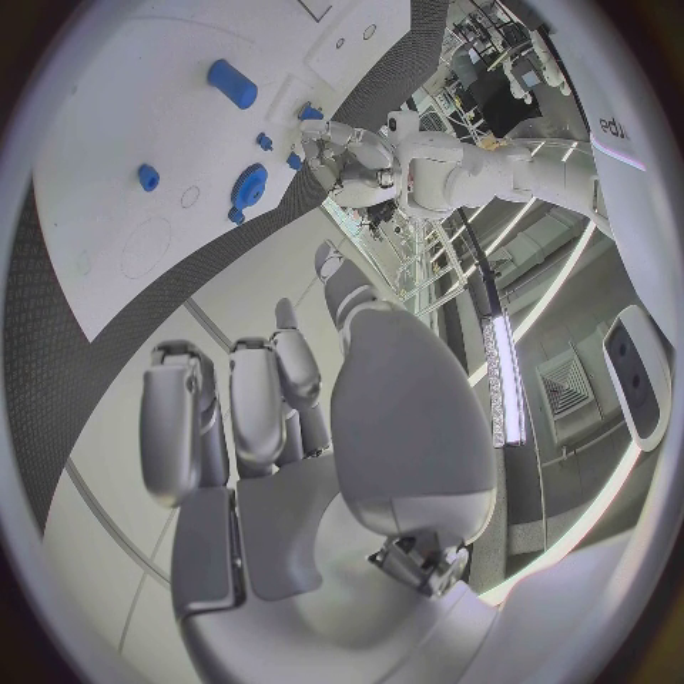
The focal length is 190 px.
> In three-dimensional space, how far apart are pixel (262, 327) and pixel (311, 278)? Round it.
About 0.5 metres
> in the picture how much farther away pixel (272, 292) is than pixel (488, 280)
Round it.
About 0.6 metres
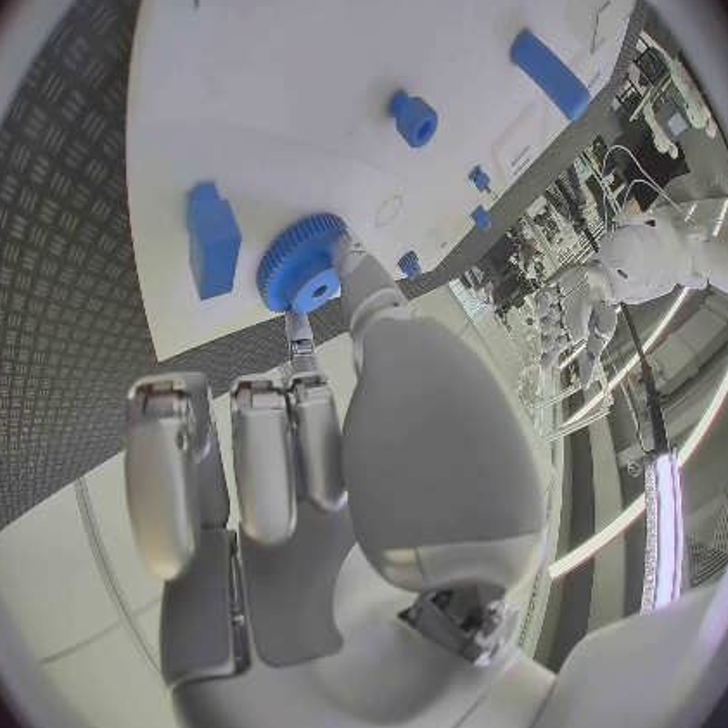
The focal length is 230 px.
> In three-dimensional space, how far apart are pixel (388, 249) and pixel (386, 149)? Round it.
About 0.1 metres
